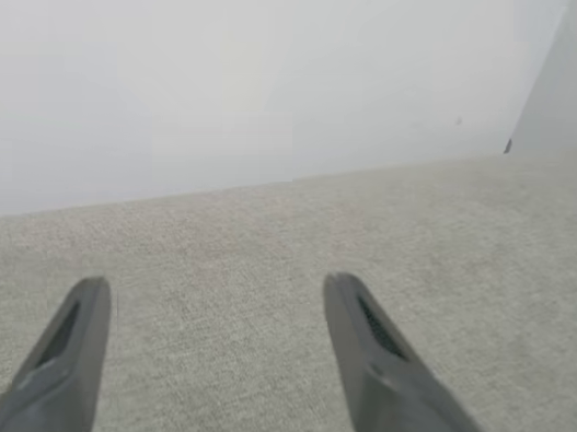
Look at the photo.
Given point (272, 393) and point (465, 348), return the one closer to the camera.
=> point (272, 393)
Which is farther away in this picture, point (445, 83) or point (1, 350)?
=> point (445, 83)
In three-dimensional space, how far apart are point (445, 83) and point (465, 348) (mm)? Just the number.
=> 401
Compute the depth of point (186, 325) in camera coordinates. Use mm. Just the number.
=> 196
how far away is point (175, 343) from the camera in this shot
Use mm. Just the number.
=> 188
